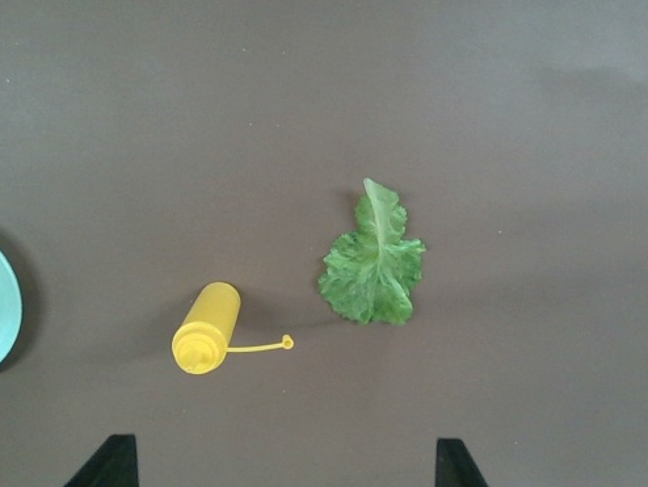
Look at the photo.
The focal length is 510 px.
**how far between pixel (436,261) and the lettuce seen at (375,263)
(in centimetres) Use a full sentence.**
Taking depth into account, pixel (436,261) and the lettuce seen at (375,263) are 7.6cm apart.

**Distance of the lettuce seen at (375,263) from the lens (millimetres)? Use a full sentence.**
Along the camera's viewing axis, the lettuce seen at (375,263) is 564mm out.

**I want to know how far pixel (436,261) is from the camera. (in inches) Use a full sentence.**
In camera coordinates, pixel (436,261) has a depth of 23.1in.

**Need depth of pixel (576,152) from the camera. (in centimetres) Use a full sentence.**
Pixel (576,152) lies at roughly 57.3cm from the camera.

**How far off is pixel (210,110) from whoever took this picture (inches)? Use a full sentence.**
Measured from the camera, pixel (210,110) is 21.0in away.

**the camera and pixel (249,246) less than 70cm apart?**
Yes

